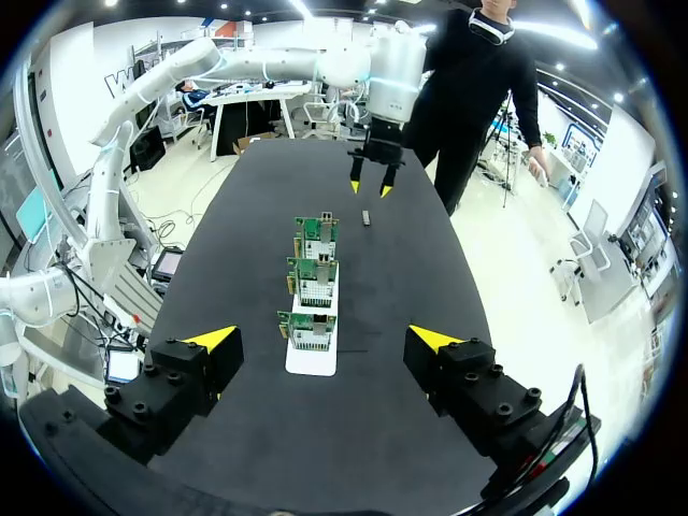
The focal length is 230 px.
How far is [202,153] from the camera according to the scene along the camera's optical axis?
92.67 inches

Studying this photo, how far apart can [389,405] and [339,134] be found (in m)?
2.710

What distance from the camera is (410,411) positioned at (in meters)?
0.275

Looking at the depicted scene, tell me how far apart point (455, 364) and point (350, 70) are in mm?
468

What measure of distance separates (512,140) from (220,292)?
10.235ft

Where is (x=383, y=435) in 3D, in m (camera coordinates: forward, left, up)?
(0.250, -0.078, -0.278)

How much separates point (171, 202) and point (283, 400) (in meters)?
2.175

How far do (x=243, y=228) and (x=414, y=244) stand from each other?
15.87 inches

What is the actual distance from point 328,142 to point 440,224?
0.532m

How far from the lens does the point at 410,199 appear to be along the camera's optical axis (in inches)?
23.90

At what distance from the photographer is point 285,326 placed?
0.894 ft

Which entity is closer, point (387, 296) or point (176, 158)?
point (387, 296)

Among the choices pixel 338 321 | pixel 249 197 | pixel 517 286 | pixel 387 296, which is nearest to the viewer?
pixel 338 321

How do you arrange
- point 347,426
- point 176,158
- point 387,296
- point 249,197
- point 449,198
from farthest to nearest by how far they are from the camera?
point 176,158, point 449,198, point 249,197, point 387,296, point 347,426

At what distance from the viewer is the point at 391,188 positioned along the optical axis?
63.5 centimetres

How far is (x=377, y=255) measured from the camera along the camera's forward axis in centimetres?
47.6

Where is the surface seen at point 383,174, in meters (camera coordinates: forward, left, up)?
(0.682, -0.166, 0.242)

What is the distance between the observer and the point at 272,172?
67.0cm

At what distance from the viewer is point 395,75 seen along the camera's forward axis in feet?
1.012

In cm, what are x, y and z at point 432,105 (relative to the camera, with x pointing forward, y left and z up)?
(81.0, -46.6, 66.5)

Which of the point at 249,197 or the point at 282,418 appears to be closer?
the point at 282,418

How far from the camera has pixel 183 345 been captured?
0.067 m
